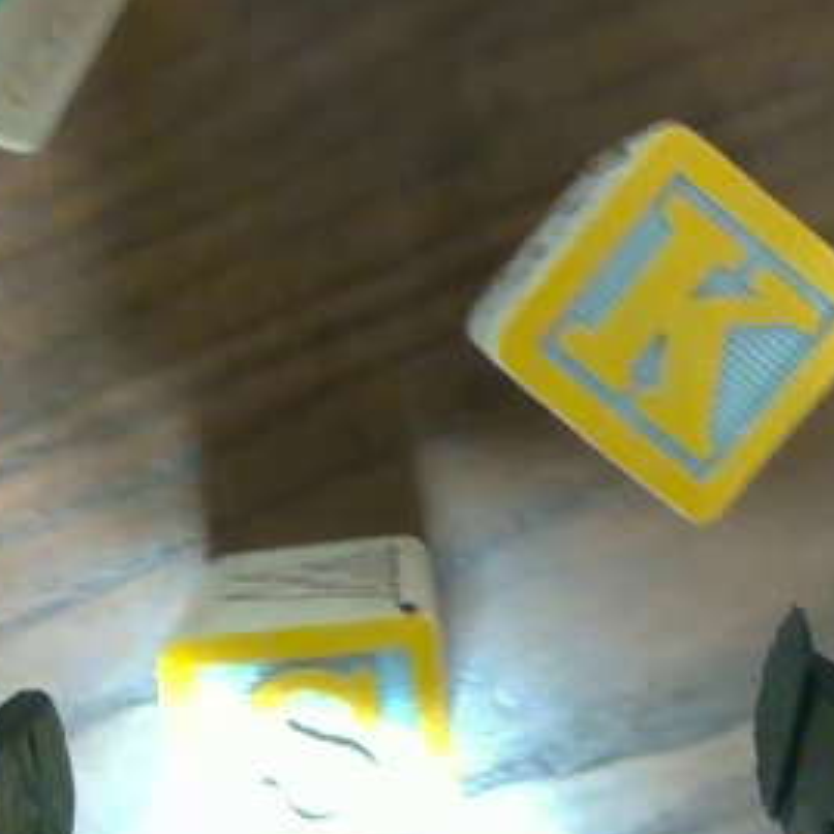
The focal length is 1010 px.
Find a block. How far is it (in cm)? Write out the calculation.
Position in the image: (680, 317)
Edges: (578, 430), (774, 201)
Span in pixels = sqrt((774 - 578)^2 + (430 - 201)^2) = 301 px
Physical span ≈ 3.0 cm
Depth = focal length * physical span / span in pixels = 1010 * 3.0 / 301 = 10.1 cm
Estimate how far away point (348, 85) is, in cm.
12.7
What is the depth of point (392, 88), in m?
0.127
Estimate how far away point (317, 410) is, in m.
0.132
